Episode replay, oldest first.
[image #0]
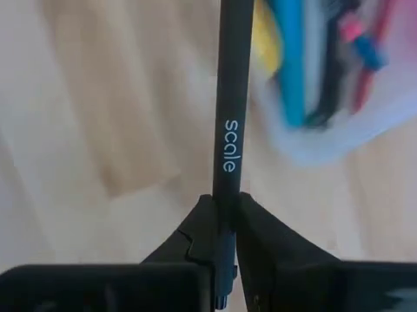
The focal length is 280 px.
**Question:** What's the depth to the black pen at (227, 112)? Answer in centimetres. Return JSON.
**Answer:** {"result_cm": 9.8}

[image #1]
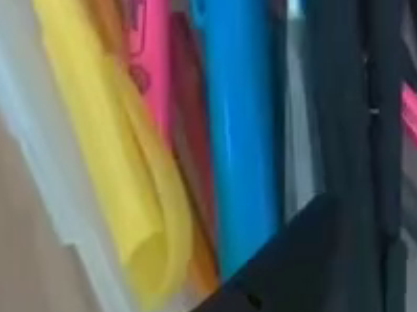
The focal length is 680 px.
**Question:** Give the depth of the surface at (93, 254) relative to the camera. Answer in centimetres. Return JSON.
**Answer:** {"result_cm": 17.9}

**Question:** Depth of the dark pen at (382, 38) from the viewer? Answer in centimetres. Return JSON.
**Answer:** {"result_cm": 13.6}

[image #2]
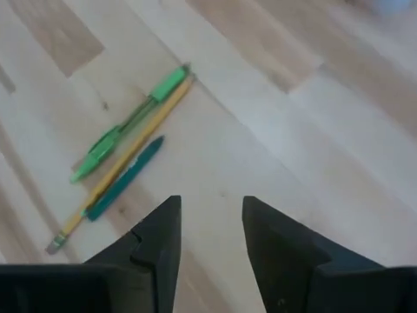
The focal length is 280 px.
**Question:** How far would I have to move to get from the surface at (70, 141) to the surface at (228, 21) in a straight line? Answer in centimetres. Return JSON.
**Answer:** {"result_cm": 17.9}

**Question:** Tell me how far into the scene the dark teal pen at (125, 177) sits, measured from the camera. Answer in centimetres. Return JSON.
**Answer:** {"result_cm": 22.7}

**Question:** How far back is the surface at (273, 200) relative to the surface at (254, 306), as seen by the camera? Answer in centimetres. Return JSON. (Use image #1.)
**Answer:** {"result_cm": 7.6}

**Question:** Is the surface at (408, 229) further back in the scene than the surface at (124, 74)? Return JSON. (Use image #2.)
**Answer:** {"result": false}

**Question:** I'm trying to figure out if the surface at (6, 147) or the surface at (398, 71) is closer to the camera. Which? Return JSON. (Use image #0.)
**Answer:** {"result": "surface at (6, 147)"}

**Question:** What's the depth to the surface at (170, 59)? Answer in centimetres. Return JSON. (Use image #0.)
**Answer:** {"result_cm": 16.8}

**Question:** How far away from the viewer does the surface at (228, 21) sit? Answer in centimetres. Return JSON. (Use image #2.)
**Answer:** {"result_cm": 26.2}

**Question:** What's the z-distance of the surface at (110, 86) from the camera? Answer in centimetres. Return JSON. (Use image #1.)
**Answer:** {"result_cm": 14.6}

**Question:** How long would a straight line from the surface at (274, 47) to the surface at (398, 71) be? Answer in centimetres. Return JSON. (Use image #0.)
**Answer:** {"result_cm": 10.2}

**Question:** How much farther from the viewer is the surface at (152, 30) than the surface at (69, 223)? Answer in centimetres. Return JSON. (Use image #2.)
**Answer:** {"result_cm": 4.2}

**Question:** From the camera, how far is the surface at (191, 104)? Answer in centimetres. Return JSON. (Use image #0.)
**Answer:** {"result_cm": 17.3}

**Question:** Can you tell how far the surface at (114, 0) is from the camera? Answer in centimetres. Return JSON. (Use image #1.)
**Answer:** {"result_cm": 15.8}

